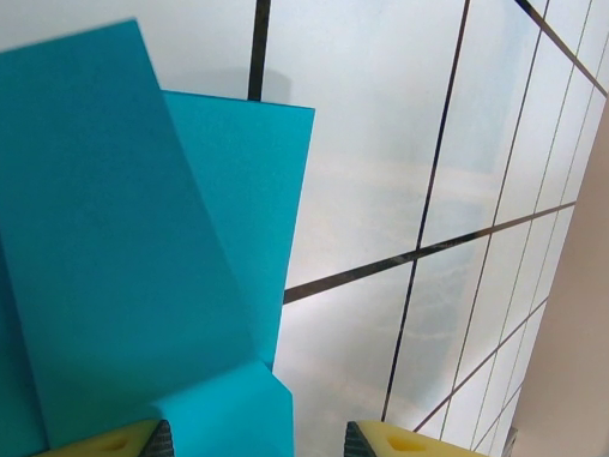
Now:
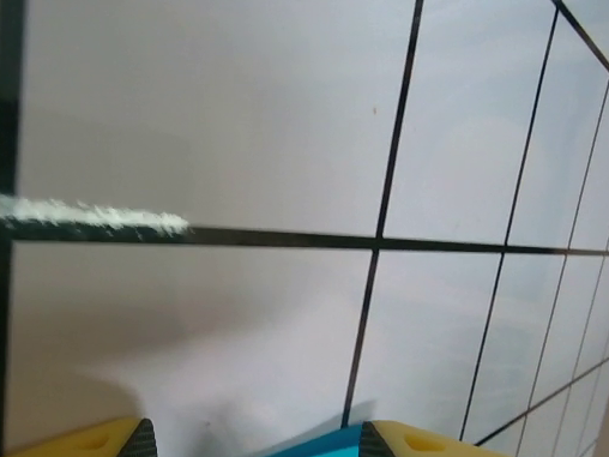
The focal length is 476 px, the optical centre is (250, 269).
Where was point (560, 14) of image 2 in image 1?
out of view
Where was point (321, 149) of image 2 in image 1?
out of view
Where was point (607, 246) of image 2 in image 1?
[577, 52]
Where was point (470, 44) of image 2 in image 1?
out of view
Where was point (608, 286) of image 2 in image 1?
[573, 109]
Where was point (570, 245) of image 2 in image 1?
[545, 15]
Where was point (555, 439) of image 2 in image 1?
[515, 280]
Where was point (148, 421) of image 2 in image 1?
on the gripper
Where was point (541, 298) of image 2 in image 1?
[513, 73]
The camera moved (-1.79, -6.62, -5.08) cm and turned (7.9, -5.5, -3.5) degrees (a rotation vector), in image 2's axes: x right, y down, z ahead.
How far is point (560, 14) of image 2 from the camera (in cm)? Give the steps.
Match in image 1: out of view, so can't triangulate
Depth ≈ 19.2 cm
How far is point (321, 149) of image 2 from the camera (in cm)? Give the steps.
Match in image 1: out of view, so can't triangulate
Depth ≈ 11.2 cm
